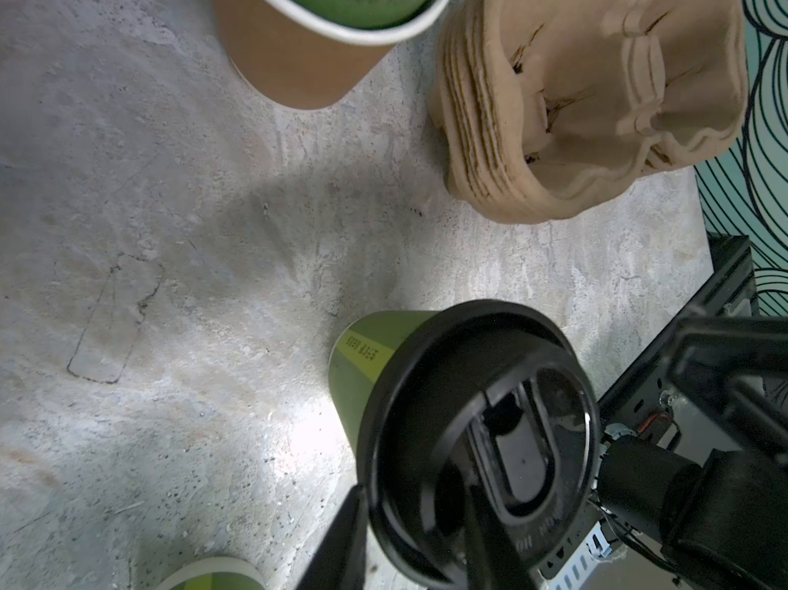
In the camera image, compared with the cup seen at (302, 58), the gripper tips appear lower.
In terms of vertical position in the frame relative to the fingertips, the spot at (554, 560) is further down.
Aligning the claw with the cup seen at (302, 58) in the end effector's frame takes 34 millimetres to the left and 105 millimetres up.
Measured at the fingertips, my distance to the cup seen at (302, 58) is 134 millimetres.
